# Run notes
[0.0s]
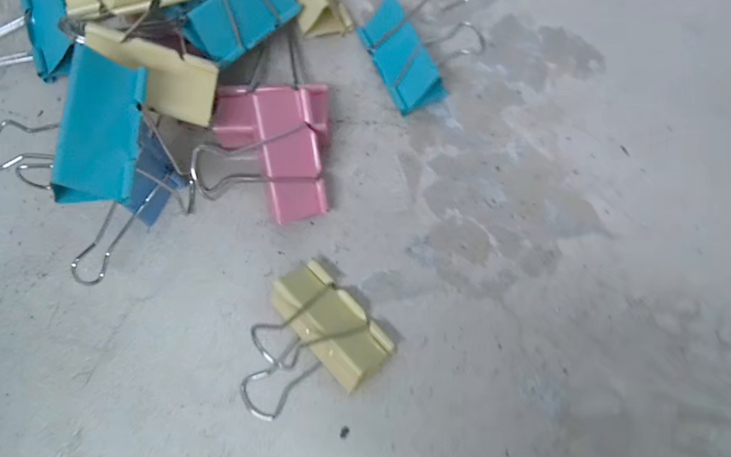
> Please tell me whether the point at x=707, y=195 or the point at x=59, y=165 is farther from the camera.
the point at x=707, y=195
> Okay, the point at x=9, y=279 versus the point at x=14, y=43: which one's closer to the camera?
the point at x=9, y=279
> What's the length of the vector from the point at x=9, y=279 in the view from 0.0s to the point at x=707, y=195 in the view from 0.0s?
0.323 m
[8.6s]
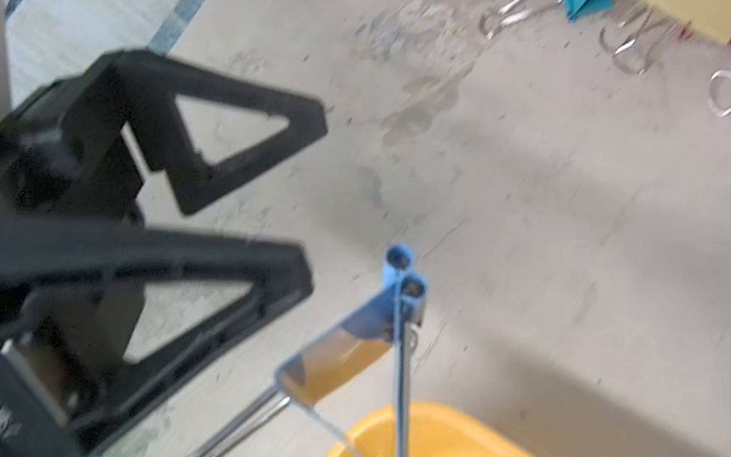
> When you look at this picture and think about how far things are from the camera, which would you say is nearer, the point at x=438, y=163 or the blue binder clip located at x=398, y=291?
the blue binder clip located at x=398, y=291
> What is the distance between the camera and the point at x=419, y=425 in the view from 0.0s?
0.235 m
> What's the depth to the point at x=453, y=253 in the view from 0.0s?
0.262 m
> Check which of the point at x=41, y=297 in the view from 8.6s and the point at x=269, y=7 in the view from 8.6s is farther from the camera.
the point at x=269, y=7 in the view from 8.6s
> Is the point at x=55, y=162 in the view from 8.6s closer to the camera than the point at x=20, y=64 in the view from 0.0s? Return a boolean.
true
